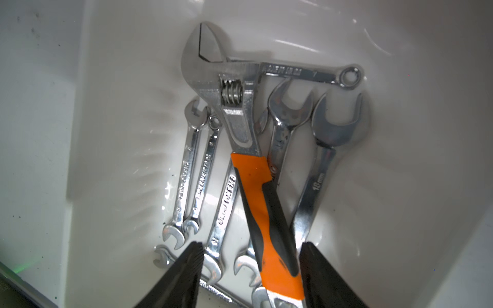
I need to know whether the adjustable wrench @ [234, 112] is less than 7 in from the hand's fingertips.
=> Yep
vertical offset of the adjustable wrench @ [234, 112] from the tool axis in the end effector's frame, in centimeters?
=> Up 6.1 cm
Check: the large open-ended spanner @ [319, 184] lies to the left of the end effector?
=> Nope
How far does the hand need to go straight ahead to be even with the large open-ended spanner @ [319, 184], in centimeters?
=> 3.9 cm
